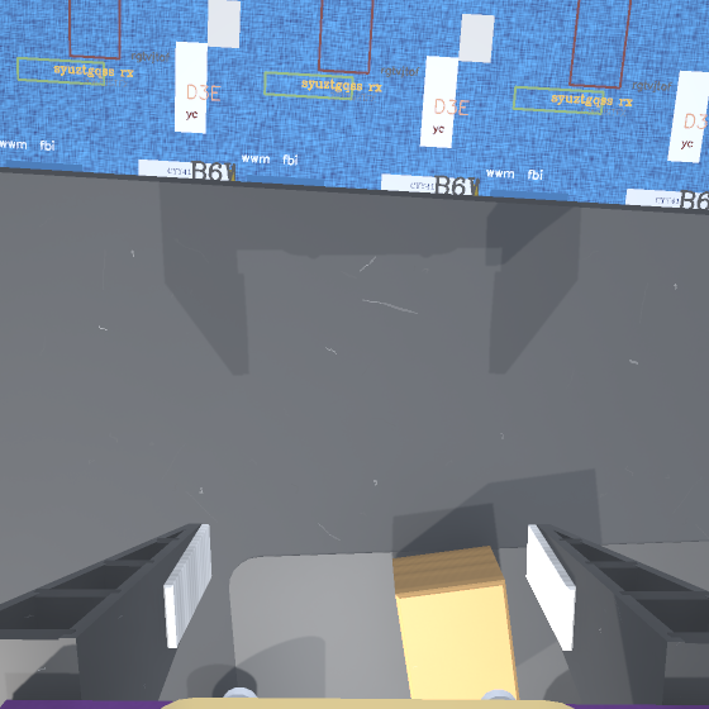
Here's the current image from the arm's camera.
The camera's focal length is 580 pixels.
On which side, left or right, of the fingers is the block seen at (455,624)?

Pretty sure it's right.

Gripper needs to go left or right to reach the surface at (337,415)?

Left!

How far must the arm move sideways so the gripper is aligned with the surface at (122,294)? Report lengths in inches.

Approximately 3.2 inches left.

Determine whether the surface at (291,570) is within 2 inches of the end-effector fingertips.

no

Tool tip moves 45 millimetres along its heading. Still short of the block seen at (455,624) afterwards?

no

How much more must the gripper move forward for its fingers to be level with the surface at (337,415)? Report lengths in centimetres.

Around 6.0 centimetres forward.

